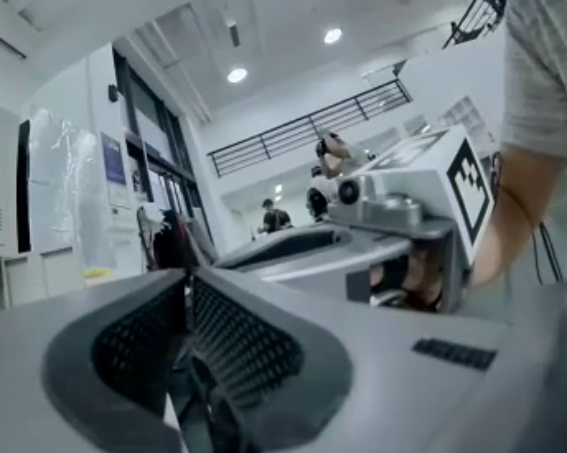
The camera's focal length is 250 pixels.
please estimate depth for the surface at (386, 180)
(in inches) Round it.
8 inches or so.
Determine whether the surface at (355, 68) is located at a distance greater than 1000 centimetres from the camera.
no
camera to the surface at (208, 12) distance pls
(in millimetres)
It's roughly 3125 millimetres from the lens.
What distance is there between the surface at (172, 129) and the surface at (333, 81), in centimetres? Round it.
About 449 centimetres apart.
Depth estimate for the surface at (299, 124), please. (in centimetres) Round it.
I'd say 618 centimetres.
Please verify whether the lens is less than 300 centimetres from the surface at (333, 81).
no
